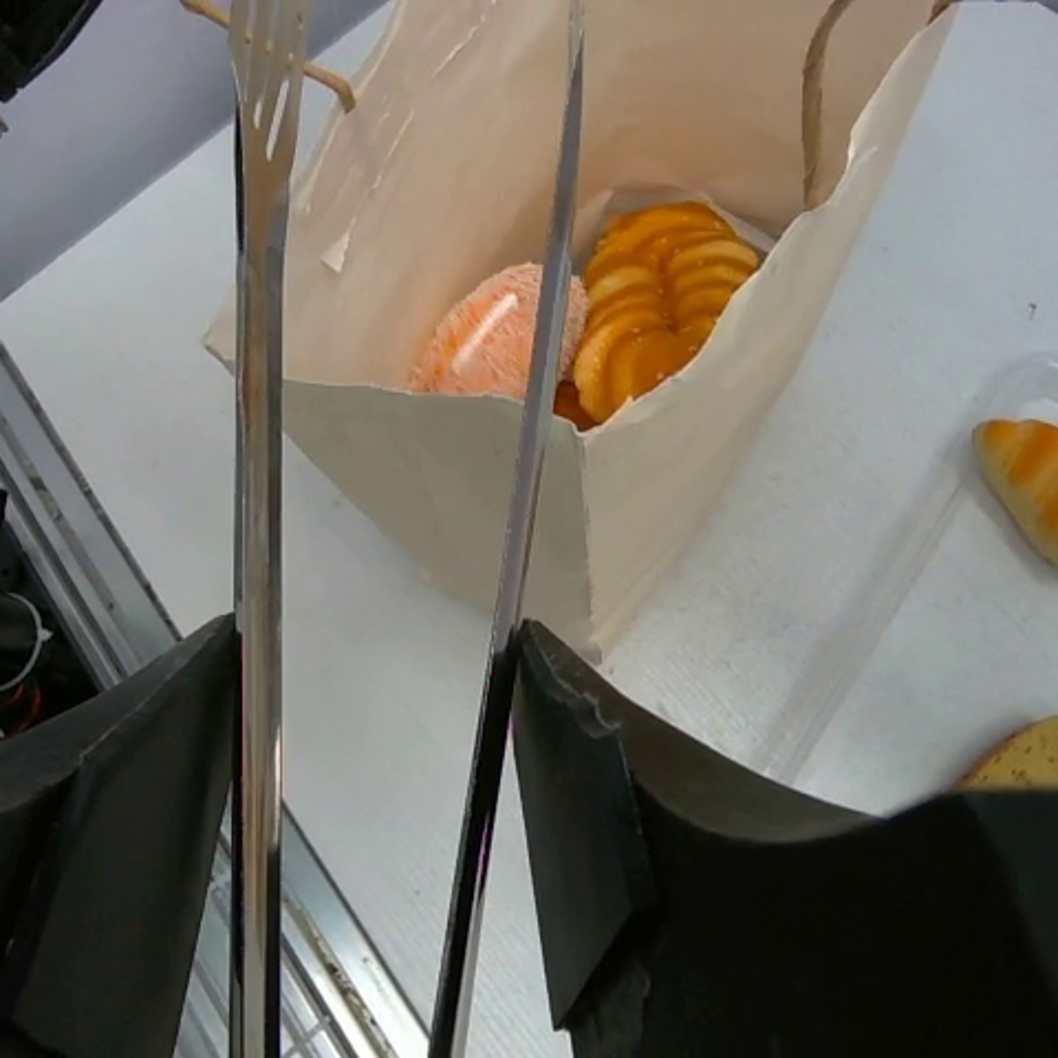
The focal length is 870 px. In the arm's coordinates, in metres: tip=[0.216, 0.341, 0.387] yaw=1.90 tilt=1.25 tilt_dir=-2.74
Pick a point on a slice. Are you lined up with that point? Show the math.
Slice: at (1052, 754)
Spot straight below the gripper: (548, 792)
Offset right in the image ~ 0.246 m
Offset up in the image ~ 0.012 m
Image right, in the arm's axes = (cos(yaw), sin(yaw)) = (cos(1.90), sin(1.90)) = (-0.323, 0.946)
Image up, in the arm's axes = (-sin(yaw), cos(yaw)) = (-0.946, -0.323)
Move = offset right * image right + offset up * image up = 0.246 * (-0.323, 0.946) + 0.012 * (-0.946, -0.323) = (-0.091, 0.229) m
Target = tip + move = (0.216, 0.341) + (-0.091, 0.229) = (0.125, 0.570) m
Distance to move = sqrt((-0.091)**2 + 0.229**2) = 0.246 m
Lined up (within 0.02 m)? 0.246 >= 0.02, so no
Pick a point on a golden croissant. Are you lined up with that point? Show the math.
Golden croissant: at (1052, 474)
Spot straight below the gripper: (548, 792)
Offset right in the image ~ 0.265 m
Offset up in the image ~ 0.147 m
Image right, in the arm's axes = (cos(yaw), sin(yaw)) = (cos(1.90), sin(1.90)) = (-0.323, 0.946)
Image up, in the arm's axes = (-sin(yaw), cos(yaw)) = (-0.946, -0.323)
Move = offset right * image right + offset up * image up = 0.265 * (-0.323, 0.946) + 0.147 * (-0.946, -0.323) = (-0.225, 0.203) m
Target = tip + move = (0.216, 0.341) + (-0.225, 0.203) = (-0.009, 0.544) m
Distance to move = sqrt((-0.225)**2 + 0.203**2) = 0.303 m
Lined up (within 0.02 m)? 0.303 >= 0.02, so no
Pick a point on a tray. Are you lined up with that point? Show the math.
Tray: at (968, 640)
Spot straight below the gripper: (548, 792)
Offset right in the image ~ 0.230 m
Offset up in the image ~ 0.076 m
Image right, in the arm's axes = (cos(yaw), sin(yaw)) = (cos(1.90), sin(1.90)) = (-0.323, 0.946)
Image up, in the arm's axes = (-sin(yaw), cos(yaw)) = (-0.946, -0.323)
Move = offset right * image right + offset up * image up = 0.230 * (-0.323, 0.946) + 0.076 * (-0.946, -0.323) = (-0.146, 0.193) m
Target = tip + move = (0.216, 0.341) + (-0.146, 0.193) = (0.070, 0.534) m
Distance to move = sqrt((-0.146)**2 + 0.193**2) = 0.242 m
Lined up (within 0.02 m)? 0.242 >= 0.02, so no
